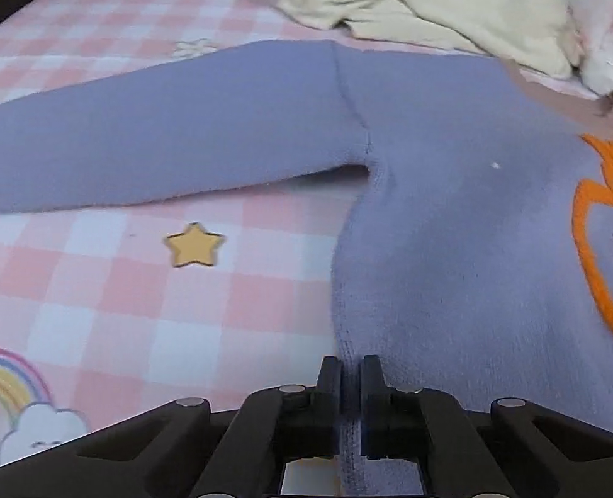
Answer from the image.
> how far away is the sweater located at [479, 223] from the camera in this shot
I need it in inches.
8.2
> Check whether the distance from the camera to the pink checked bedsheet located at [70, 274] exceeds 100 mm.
yes
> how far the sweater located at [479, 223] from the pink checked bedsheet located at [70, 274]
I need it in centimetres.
18.4
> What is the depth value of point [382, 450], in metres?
0.096
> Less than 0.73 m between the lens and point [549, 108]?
yes
